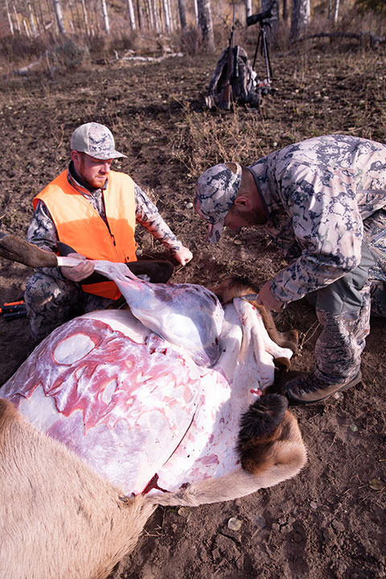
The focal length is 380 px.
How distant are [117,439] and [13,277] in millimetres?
2999

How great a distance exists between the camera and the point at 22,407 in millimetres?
2092

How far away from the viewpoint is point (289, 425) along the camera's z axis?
247 centimetres

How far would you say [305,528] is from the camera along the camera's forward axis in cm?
217

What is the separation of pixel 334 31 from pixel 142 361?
15.2m

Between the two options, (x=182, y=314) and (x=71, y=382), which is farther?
(x=182, y=314)

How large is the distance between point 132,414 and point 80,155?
2190mm

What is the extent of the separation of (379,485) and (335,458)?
0.28m

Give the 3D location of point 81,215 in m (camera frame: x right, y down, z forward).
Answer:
(-0.96, -0.63, 3.25)

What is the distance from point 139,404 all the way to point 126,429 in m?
0.14

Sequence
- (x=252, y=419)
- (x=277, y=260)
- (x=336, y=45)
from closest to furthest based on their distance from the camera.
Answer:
(x=252, y=419) < (x=277, y=260) < (x=336, y=45)

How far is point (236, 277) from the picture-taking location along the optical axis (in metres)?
3.08

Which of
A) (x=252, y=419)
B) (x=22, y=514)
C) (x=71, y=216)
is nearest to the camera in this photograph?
(x=22, y=514)

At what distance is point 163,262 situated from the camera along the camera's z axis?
3143 millimetres

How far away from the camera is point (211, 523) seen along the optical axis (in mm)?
2268

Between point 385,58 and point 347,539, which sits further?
point 385,58

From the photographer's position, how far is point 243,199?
2.48 meters

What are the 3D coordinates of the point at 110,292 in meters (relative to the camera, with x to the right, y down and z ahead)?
(-0.73, 0.02, 3.34)

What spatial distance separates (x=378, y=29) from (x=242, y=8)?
72.7ft

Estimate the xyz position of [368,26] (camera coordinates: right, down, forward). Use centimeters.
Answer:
(602, -902, 1295)

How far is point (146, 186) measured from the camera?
529 centimetres

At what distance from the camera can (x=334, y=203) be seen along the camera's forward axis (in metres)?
2.10

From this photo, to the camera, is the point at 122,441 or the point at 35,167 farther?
the point at 35,167
